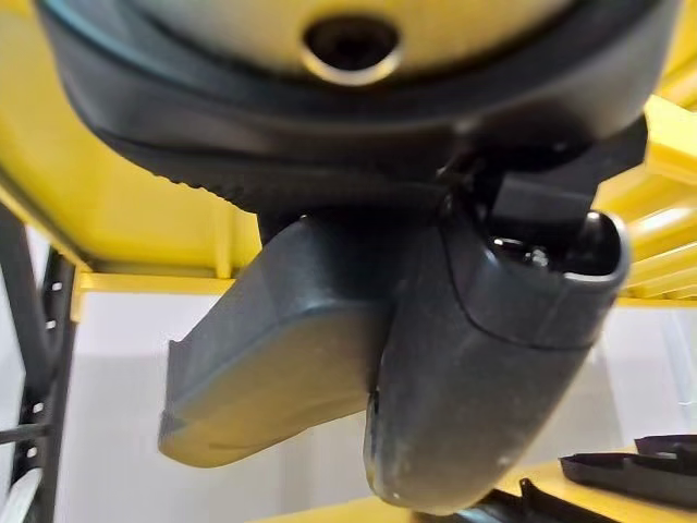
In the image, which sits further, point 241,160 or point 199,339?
point 199,339

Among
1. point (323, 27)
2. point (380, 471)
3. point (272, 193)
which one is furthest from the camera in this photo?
point (380, 471)

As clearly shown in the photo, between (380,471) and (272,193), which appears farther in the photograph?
(380,471)

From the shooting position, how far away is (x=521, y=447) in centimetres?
7.9

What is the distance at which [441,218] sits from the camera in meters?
0.07

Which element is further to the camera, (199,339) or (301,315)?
(199,339)

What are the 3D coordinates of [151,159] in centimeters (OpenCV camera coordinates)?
(-4.0, -2.3, 6.3)

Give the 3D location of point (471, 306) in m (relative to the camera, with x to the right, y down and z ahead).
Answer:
(0.022, 0.005, 0.065)

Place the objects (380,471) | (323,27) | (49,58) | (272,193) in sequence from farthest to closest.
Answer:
1. (49,58)
2. (380,471)
3. (272,193)
4. (323,27)

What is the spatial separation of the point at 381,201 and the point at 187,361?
0.09 metres

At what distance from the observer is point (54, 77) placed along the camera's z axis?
141 mm

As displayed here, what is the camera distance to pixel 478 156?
62 mm

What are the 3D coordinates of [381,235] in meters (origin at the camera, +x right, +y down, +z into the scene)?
(0.006, -0.012, 0.086)

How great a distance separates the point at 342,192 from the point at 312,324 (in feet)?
0.11

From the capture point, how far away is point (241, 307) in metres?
0.10

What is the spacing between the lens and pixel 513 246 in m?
0.06

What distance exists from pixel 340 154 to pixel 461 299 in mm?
37

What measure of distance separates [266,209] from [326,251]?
1.9 centimetres

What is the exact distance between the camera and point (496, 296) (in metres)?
0.06

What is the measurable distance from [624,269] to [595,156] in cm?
2.2

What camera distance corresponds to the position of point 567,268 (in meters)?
0.06

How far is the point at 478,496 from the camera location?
94 millimetres
